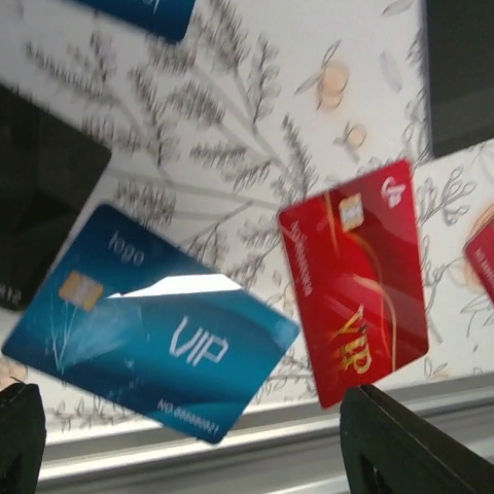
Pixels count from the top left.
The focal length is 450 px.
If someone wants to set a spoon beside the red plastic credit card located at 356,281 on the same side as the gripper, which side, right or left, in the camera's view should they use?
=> Left.
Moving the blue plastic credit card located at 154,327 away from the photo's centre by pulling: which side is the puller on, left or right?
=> Left.
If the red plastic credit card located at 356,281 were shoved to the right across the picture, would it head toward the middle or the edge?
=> The edge.
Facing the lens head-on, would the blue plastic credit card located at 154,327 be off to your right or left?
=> Right.
